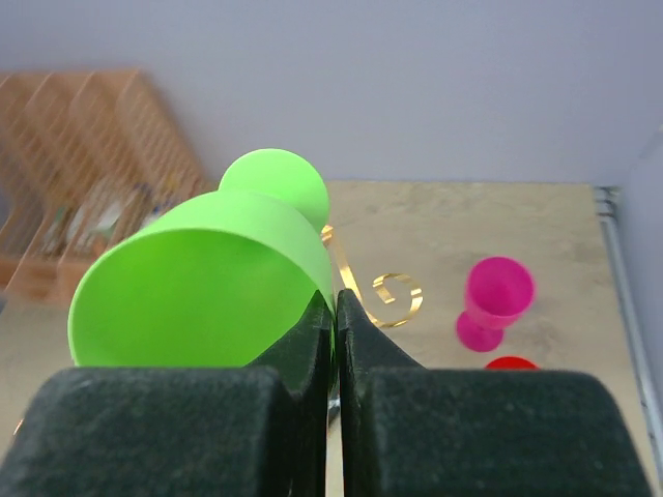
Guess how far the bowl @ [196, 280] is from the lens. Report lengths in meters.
0.168 meters
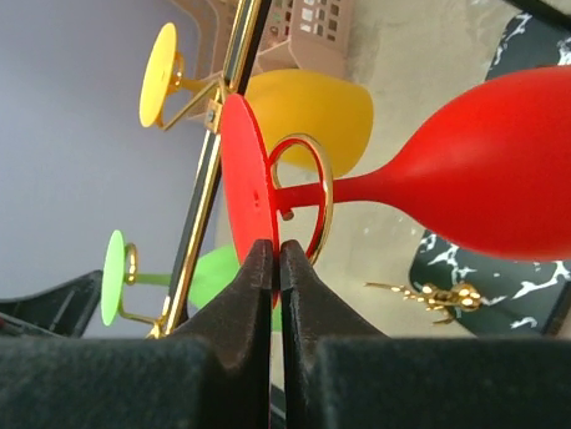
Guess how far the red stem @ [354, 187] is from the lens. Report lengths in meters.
0.165 meters
